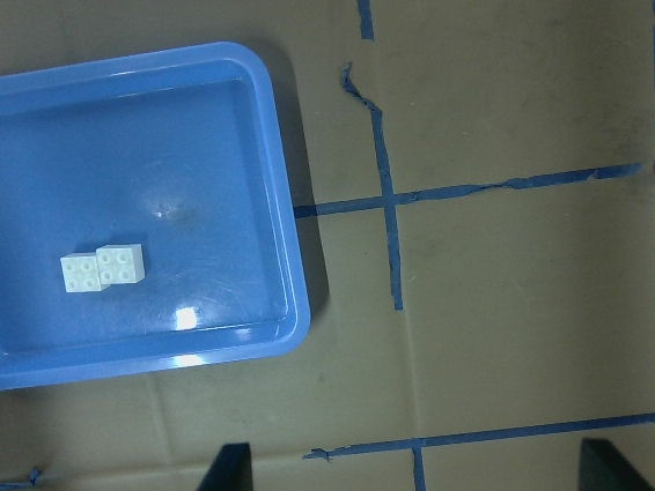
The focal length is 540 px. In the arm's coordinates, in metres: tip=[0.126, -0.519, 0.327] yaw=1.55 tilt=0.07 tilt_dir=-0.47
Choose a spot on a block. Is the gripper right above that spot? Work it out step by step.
Block: at (119, 261)
Spot straight below the gripper: (398, 265)
Offset right in the image ≈ -0.244 m
Offset up in the image ≈ 0.009 m
Image right, in the arm's axes = (cos(yaw), sin(yaw)) = (cos(1.55), sin(1.55)) = (0.021, 1.000)
Image up, in the arm's axes = (-sin(yaw), cos(yaw)) = (-1.000, 0.021)
Move = offset right · image right + offset up · image up = -0.244 · (0.021, 1.000) + 0.009 · (-1.000, 0.021) = (-0.014, -0.244) m
Target = tip + move = (0.126, -0.519) + (-0.014, -0.244) = (0.112, -0.763) m
Length of the move = √((-0.014)² + (-0.244)²) = 0.244 m
Lined up (within 0.02 m)? 0.244 ≥ 0.02, so no
